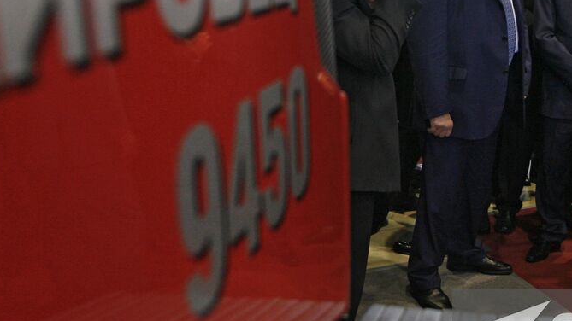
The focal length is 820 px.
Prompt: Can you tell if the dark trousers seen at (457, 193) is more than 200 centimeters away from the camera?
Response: Yes

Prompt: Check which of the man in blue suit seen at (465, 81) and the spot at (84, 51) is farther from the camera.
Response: The man in blue suit seen at (465, 81)

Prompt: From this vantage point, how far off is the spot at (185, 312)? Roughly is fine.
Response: 112 centimeters

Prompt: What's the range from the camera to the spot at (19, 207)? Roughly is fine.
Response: 95 centimeters

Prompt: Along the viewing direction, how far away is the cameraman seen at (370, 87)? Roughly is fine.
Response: 280 centimeters

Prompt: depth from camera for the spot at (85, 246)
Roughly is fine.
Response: 101 centimeters

